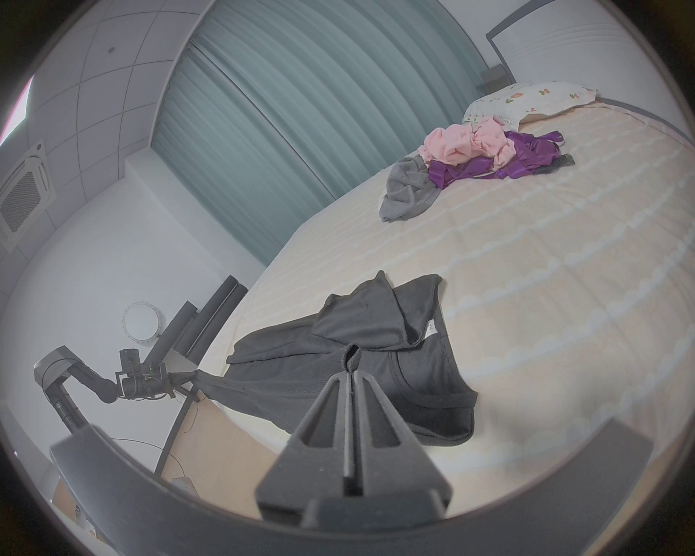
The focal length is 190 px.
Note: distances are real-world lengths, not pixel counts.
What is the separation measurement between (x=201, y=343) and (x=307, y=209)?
6.500ft

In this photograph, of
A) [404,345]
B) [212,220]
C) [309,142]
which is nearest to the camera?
[404,345]

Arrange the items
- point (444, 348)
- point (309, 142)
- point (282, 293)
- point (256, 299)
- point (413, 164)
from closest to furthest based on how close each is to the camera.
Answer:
point (444, 348), point (413, 164), point (282, 293), point (256, 299), point (309, 142)

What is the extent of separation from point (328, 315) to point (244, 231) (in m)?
2.462

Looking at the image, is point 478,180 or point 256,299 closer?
point 478,180

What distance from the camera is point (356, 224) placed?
2.124 feet

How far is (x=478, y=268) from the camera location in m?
0.212

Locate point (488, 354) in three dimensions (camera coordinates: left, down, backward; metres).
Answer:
(-0.131, 0.071, -0.143)

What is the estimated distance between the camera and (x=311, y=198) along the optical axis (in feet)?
5.823

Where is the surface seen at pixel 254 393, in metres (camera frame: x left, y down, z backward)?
(0.169, 0.209, -0.287)

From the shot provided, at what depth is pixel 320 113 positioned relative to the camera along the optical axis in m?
1.203

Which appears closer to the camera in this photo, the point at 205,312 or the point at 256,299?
the point at 256,299

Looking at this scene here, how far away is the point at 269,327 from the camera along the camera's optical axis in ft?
1.482

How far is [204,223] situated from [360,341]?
285.9 cm

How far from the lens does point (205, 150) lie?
1543mm

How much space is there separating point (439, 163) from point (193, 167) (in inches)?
107.77

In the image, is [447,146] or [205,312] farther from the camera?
[205,312]

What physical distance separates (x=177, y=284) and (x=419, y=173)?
2771 mm

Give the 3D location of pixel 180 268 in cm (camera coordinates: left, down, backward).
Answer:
(216.4, -13.0, -193.7)

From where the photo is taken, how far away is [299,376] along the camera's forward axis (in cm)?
24.7

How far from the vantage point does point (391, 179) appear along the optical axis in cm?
43.3

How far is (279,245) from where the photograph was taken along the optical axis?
7.588 ft

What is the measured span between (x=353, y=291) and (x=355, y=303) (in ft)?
0.131
